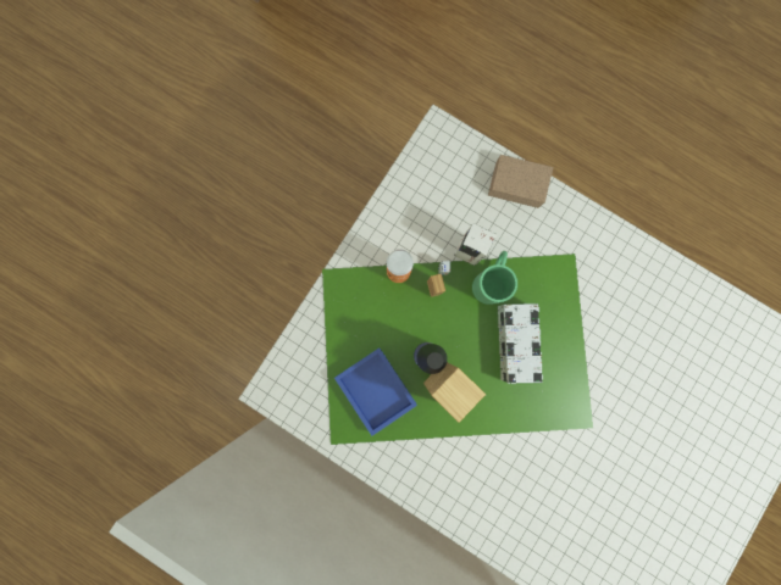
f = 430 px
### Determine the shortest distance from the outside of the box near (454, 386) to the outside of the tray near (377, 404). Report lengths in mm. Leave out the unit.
38

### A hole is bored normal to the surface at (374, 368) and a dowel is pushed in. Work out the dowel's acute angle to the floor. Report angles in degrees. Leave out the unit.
90

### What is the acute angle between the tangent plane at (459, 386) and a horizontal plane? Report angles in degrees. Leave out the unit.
0

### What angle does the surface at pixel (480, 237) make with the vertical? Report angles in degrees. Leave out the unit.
90

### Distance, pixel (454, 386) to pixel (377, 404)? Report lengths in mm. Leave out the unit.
242

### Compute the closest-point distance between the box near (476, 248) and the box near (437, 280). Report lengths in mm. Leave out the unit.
67

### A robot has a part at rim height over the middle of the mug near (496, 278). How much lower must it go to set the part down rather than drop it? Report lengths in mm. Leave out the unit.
83

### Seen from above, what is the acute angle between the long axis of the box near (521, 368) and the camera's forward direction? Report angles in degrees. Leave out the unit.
1

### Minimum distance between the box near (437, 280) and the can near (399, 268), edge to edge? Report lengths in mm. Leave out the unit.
42

